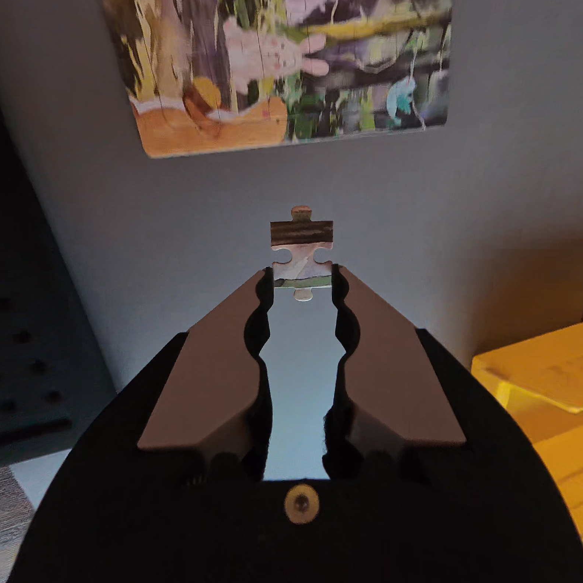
Of the puzzle at [278, 37] and the surface at [124, 411], the one nearer the lens is the surface at [124, 411].
The distance from the camera to the surface at [428, 355] is 8.3 cm.
Judging by eye, the surface at [60, 375] is 19.1 cm from the camera.
The real-world distance between the puzzle at [278, 37] and the surface at [124, 411] is approximately 21.4 cm.
The estimated depth of the surface at [277, 442] from the camera is 28.0 cm.
